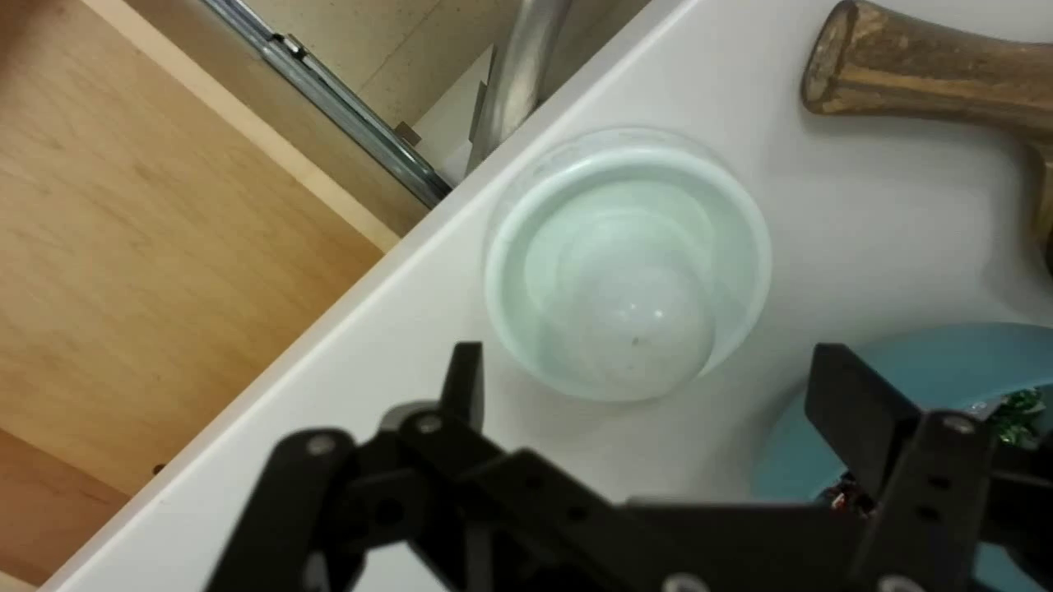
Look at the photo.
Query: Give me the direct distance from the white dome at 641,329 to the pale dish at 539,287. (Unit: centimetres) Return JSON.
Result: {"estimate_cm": 5.4}
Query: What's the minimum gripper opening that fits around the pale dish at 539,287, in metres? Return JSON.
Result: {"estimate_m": 0.104}
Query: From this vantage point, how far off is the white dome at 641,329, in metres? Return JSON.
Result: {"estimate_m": 0.183}
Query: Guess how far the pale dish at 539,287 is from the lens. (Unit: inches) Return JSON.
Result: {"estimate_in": 8.9}
